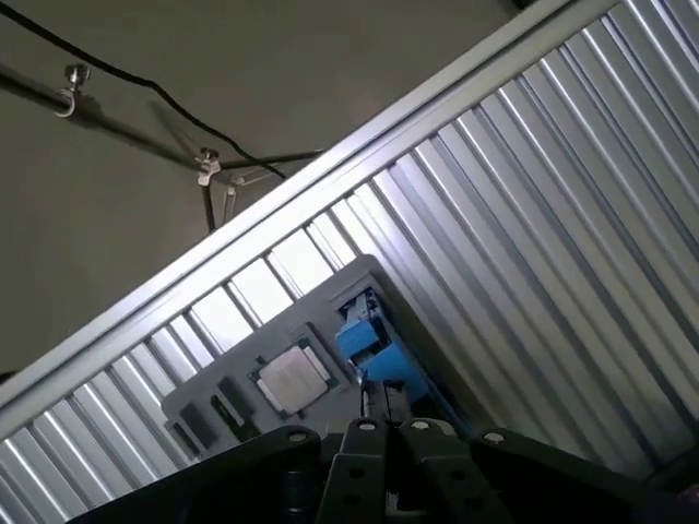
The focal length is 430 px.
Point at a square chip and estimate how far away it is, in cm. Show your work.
Pixel: (294, 376)
Edges: (268, 399), (319, 361)
Apparent size = √((319 − 268)² + (399 − 361)²) = 64 px
Real size ≈ 4.7 cm
Distance from the camera = focal length × real size / apparent size = 430 × 4.7 / 64 = 31.6 cm
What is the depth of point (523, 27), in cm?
32.9
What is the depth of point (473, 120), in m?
0.334
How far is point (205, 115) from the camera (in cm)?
114.9
